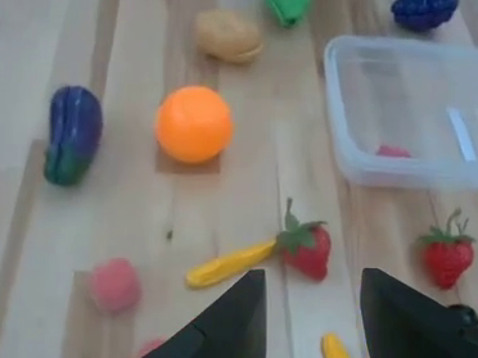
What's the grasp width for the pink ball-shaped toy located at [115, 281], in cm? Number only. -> 2.6
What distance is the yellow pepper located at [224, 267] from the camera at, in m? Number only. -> 0.266
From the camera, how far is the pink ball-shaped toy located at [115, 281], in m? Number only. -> 0.237
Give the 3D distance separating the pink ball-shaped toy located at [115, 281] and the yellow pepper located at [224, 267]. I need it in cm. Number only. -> 6.6
